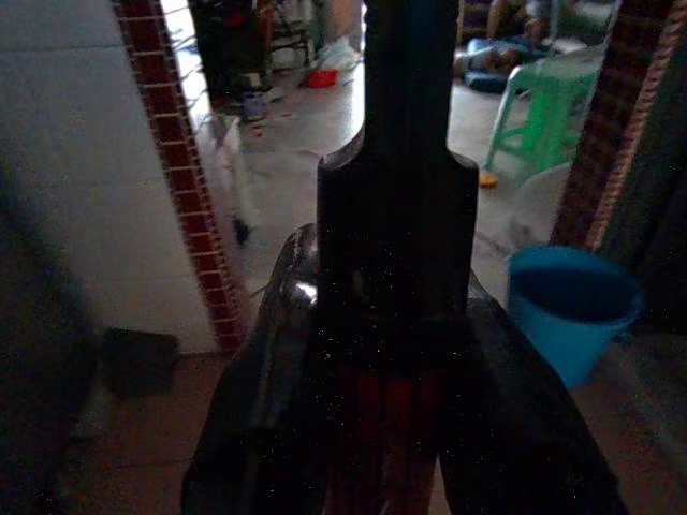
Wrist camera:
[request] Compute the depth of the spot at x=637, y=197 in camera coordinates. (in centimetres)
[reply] 96.3 centimetres
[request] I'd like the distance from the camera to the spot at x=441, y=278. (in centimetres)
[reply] 6.4 centimetres
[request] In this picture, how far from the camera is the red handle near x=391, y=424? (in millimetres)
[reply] 73 millimetres
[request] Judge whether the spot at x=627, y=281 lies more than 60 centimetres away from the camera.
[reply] yes
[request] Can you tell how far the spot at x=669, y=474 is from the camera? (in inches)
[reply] 32.9 inches
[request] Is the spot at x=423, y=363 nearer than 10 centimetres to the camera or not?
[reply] yes
